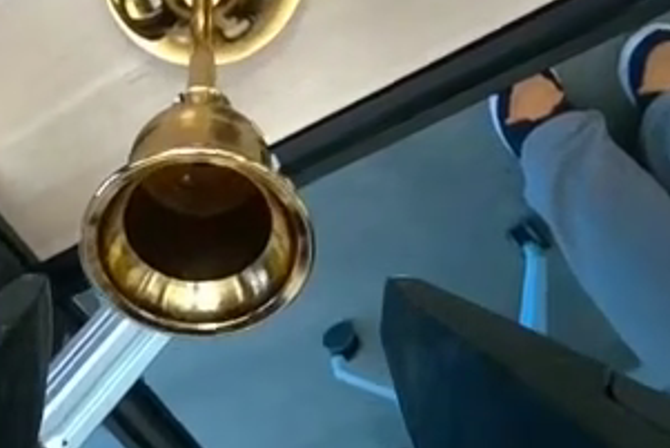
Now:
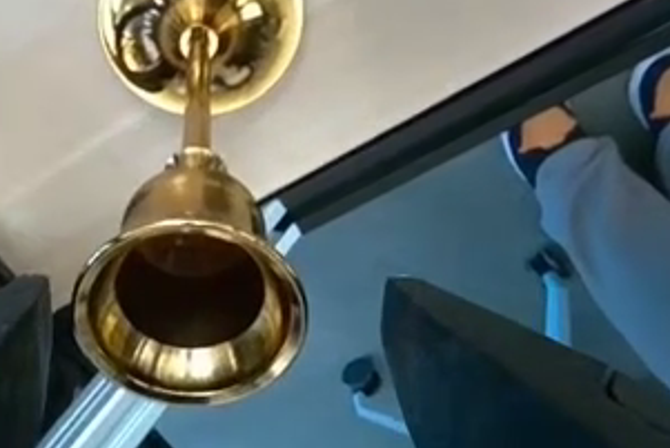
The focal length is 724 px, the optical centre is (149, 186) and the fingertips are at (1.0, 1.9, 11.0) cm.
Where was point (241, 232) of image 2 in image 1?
[251, 162]
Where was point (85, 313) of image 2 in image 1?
[94, 239]
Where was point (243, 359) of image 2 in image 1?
[250, 291]
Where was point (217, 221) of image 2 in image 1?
[227, 151]
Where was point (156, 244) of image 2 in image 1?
[163, 179]
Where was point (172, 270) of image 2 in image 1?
[178, 208]
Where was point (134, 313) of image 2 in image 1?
[141, 246]
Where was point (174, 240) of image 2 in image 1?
[181, 175]
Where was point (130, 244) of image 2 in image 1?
[140, 172]
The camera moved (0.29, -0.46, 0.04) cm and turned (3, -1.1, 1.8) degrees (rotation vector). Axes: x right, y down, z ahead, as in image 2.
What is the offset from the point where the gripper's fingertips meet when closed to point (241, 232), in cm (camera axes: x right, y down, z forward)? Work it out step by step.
In image 1: (251, 162)
Lens distortion: small
Corrected for the turn = (251, 162) rotated by (-3, 1.1, -1.8) degrees = (265, 196)
Shift in y = 196 - 232 = -36 px
Pixels from centre = 196 - 186 = 10 px
Depth = (focal length * move down - pixels from centre * move ahead) / shift = (724 * (-0.46) - 10 * 0.04) / (-36) = (-333.04 - 0.4) / (-36) = -333.44 / (-36) = 9.3 cm
Right of the camera = (x - centre x) * depth / focal length = (241 - 149) * 9.3 / 724 = 1.2 cm
Down from the camera = (y - centre y) * depth / focal length = (232 - 186) * 9.3 / 724 = 0.6 cm
Offset = (right, down, depth) - fingertips = (1.2, 0.6, 9.3) - (1.0, 1.9, 11.0) = (0.2, -1.3, -1.7) cm
Between the fingers? no
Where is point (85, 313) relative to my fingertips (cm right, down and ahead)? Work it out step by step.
In image 1: (94, 239)
Lens distortion: small
Corrected for the turn = (94, 239) rotated by (-3, 1.1, -1.8) degrees = (110, 279)
Shift in y = 279 - 313 = -34 px
Pixels from centre = 279 - 186 = 93 px
Depth = (focal length * move down - pixels from centre * move ahead) / shift = (724 * (-0.46) - 93 * 0.04) / (-34) = (-333.04 - 3.72) / (-34) = -336.76 / (-34) = 9.9 cm
Right of the camera = (x - centre x) * depth / focal length = (85 - 149) * 9.9 / 724 = -0.9 cm
Down from the camera = (y - centre y) * depth / focal length = (313 - 186) * 9.9 / 724 = 1.7 cm
Offset = (right, down, depth) - fingertips = (-0.9, 1.7, 9.9) - (1.0, 1.9, 11.0) = (-1.9, -0.2, -1.1) cm
Between the fingers? yes
